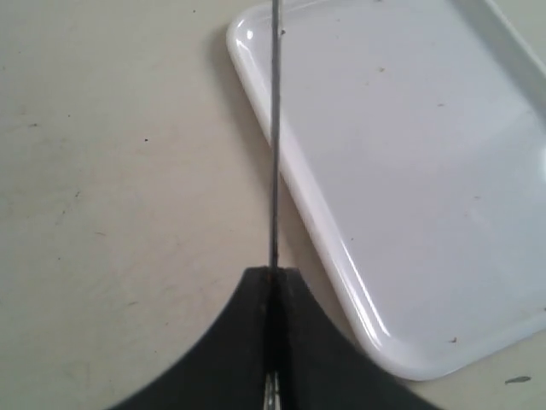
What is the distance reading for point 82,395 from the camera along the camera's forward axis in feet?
0.691

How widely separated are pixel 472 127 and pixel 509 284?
0.331 ft

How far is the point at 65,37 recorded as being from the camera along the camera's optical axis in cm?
30.3

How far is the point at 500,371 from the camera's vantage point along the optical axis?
0.219 meters

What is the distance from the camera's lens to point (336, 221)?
0.815 ft

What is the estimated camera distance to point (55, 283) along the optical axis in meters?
0.232

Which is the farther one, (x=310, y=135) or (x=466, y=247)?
(x=310, y=135)

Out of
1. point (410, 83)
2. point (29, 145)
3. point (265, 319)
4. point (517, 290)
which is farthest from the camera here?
point (410, 83)

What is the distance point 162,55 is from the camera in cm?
29.9

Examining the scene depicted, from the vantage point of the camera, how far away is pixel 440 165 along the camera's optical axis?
0.869 feet

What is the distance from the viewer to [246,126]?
0.276 metres

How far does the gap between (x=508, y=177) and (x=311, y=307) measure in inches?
8.70

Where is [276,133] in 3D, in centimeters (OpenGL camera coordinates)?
(0.4, 3.3, -26.8)

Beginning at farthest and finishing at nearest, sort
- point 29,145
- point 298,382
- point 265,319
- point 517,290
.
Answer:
point 29,145 > point 517,290 > point 265,319 > point 298,382

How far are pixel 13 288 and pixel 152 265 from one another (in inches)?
2.93

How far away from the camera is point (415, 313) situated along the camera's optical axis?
22.8cm

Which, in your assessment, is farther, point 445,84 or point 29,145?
point 445,84

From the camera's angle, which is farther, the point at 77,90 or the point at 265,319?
the point at 77,90

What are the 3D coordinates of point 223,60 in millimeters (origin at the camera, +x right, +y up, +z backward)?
(-34, 89, -298)

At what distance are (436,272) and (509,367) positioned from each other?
5.8cm

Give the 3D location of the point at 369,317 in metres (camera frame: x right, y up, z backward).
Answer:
(0.052, -0.070, -0.224)

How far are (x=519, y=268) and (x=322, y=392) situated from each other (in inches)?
8.74

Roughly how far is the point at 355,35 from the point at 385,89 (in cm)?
5.0
